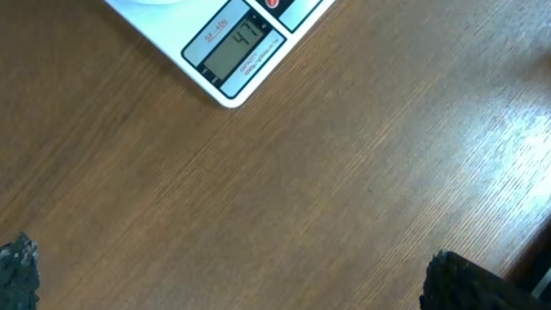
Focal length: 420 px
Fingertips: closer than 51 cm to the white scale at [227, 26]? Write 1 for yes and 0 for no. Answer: 1
